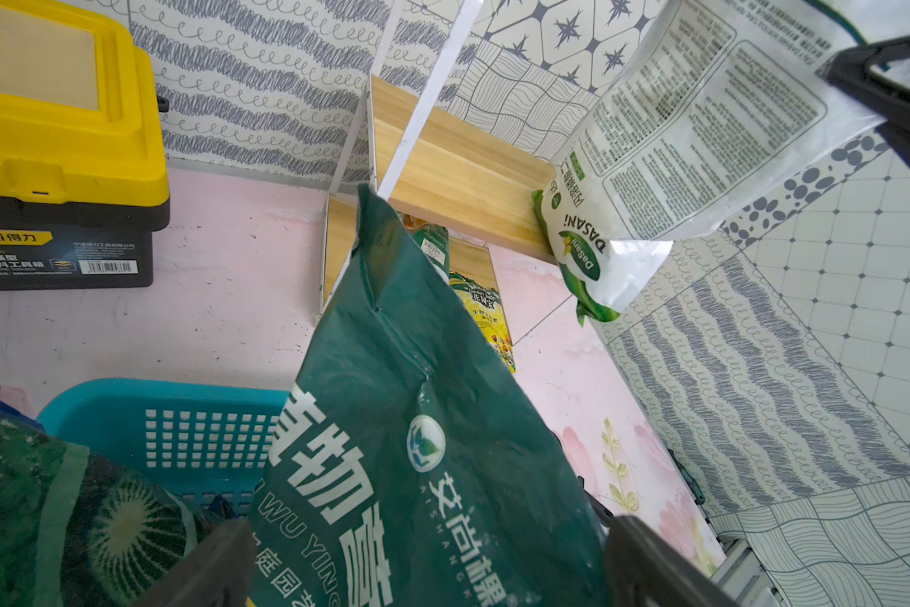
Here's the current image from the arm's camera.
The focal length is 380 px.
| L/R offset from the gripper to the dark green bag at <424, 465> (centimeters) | 0.2 left |
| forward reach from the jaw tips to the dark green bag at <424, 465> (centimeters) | 3.2 |
